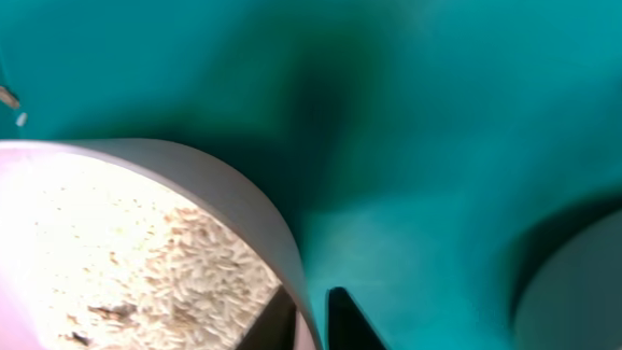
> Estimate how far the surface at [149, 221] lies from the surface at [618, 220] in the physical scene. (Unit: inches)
Best guess: 6.0 in.
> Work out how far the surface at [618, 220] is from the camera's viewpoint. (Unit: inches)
4.2 in, roughly.
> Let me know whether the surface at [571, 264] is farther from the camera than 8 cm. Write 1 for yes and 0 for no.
1
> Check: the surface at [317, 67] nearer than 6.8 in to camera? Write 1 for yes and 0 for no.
1
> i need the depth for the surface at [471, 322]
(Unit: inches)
Maybe 5.2 in.
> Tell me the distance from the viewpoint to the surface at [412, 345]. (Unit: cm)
Around 13.9 cm.
